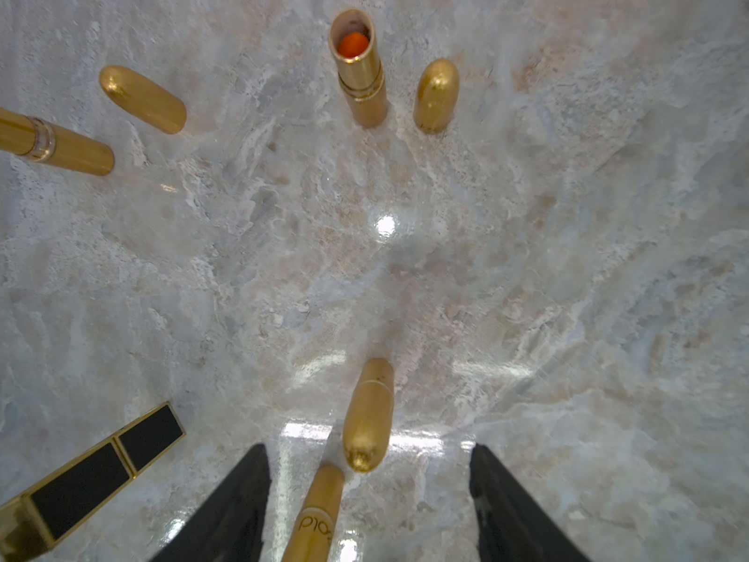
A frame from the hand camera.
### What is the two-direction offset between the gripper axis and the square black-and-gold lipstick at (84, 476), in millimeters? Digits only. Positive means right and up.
-128, -45

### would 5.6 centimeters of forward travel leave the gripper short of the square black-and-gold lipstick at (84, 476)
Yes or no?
no

